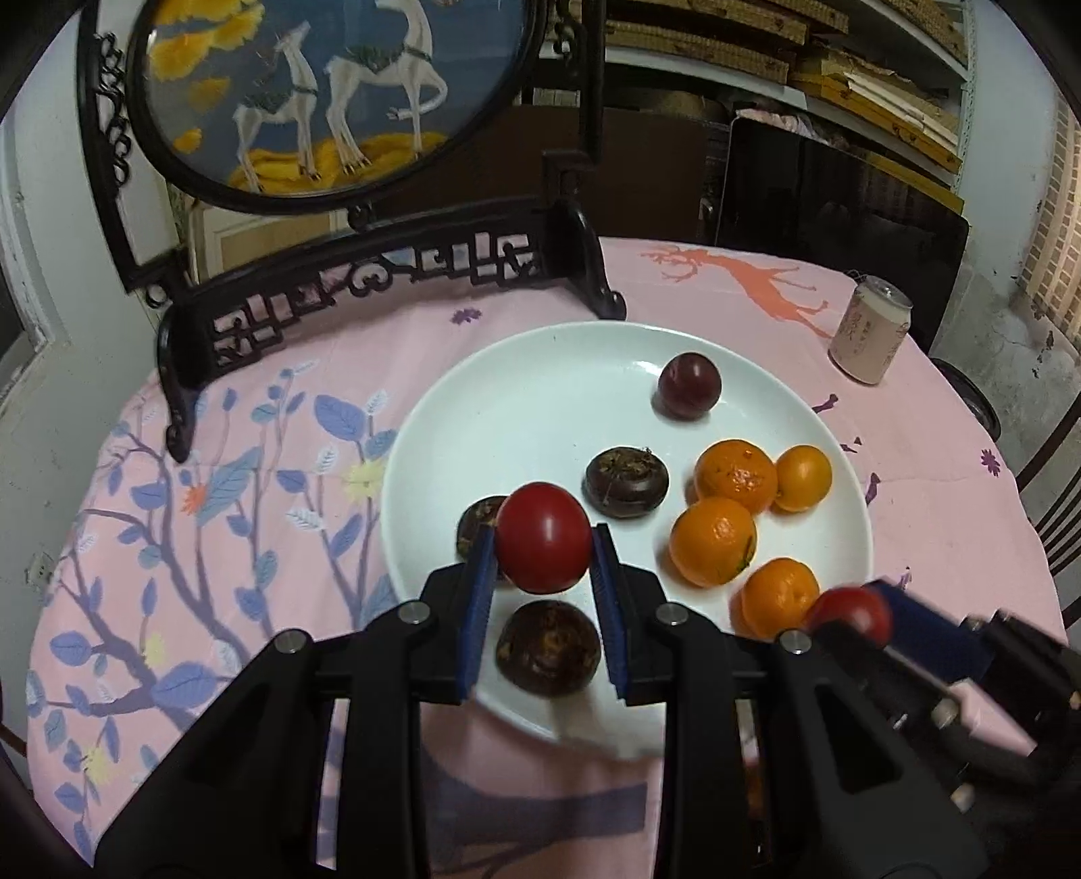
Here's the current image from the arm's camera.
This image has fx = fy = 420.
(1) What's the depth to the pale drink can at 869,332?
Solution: 0.274 metres, roughly.
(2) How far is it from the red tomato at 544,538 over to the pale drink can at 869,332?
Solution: They're about 0.352 metres apart.
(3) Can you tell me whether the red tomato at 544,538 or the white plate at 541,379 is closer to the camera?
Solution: The red tomato, I think.
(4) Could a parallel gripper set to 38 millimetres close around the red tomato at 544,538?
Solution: Yes
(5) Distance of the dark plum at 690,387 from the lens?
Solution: Estimated at 0.236 metres.
